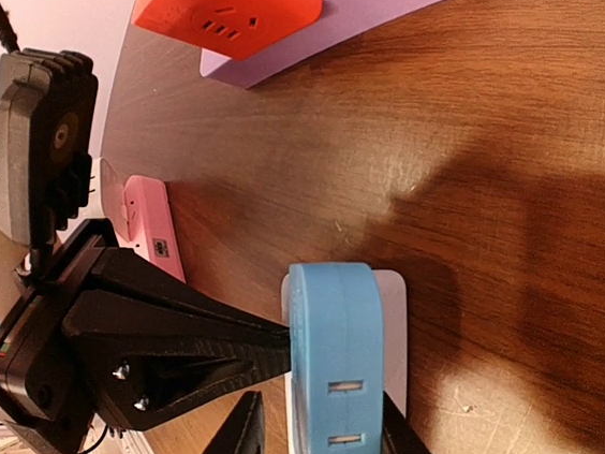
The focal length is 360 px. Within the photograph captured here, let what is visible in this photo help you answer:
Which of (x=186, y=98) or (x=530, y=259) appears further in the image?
(x=186, y=98)

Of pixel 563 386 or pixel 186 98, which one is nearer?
pixel 563 386

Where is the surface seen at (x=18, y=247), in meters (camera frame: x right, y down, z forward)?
(-0.099, 0.008, 0.101)

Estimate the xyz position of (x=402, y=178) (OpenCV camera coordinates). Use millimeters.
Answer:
(39, -19, 136)

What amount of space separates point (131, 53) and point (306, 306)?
0.56 m

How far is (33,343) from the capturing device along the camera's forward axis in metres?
0.09

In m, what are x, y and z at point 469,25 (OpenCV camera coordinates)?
(0.063, -0.076, 0.113)

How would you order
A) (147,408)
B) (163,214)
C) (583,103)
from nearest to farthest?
1. (583,103)
2. (147,408)
3. (163,214)

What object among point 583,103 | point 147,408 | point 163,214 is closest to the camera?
point 583,103

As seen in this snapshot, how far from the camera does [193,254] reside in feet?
0.86

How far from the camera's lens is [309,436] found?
0.07m

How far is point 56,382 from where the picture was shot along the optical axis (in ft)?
0.29

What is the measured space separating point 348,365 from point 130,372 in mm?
85

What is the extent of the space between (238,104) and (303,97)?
0.06 meters

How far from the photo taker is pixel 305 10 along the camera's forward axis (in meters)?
0.12

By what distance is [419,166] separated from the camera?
13.0 centimetres

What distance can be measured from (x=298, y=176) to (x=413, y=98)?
70 millimetres

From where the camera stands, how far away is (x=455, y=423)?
0.11 m

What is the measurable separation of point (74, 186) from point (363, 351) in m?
0.10

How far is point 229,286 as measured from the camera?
0.738ft

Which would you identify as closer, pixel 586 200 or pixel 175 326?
pixel 586 200

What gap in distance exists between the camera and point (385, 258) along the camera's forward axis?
0.462 feet

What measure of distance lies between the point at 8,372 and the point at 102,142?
0.59 metres
